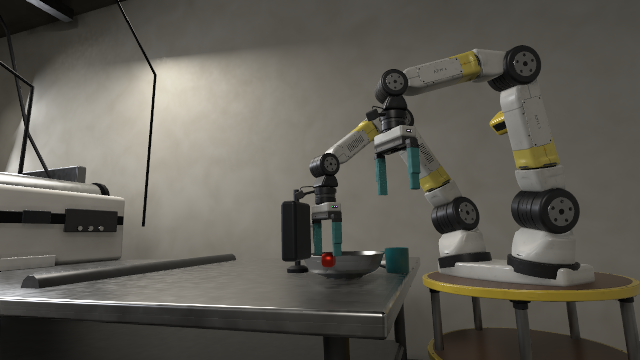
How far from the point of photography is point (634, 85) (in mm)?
2682

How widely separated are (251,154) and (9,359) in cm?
235.8

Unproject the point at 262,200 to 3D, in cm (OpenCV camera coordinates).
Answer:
(-58.4, 20.8, 354.2)

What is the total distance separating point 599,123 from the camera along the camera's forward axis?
2.719m

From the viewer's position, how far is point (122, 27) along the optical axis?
4.520m

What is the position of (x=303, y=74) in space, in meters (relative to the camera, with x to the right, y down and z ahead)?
(-0.170, -1.088, 3.595)

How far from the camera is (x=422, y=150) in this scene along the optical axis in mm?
1217

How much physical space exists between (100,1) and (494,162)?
5129 millimetres

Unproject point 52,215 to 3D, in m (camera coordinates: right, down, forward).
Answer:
(-1.909, 0.253, 2.488)

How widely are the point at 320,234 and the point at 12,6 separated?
5908 mm

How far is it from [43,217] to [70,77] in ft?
10.346

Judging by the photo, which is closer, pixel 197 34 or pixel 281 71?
pixel 281 71

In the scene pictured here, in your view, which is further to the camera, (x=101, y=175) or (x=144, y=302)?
(x=101, y=175)

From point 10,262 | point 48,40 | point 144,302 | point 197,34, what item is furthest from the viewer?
point 48,40

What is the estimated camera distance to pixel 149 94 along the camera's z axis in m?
4.216

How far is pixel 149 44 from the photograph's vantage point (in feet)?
14.204

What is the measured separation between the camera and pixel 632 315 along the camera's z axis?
0.894 meters

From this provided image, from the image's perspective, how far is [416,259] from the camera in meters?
2.115

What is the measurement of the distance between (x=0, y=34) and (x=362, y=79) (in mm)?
5636

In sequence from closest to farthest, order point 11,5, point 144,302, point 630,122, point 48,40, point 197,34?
1. point 144,302
2. point 630,122
3. point 197,34
4. point 11,5
5. point 48,40

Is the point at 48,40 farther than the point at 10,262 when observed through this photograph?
Yes

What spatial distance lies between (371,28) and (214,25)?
1.864m

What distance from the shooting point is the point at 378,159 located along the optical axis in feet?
3.016
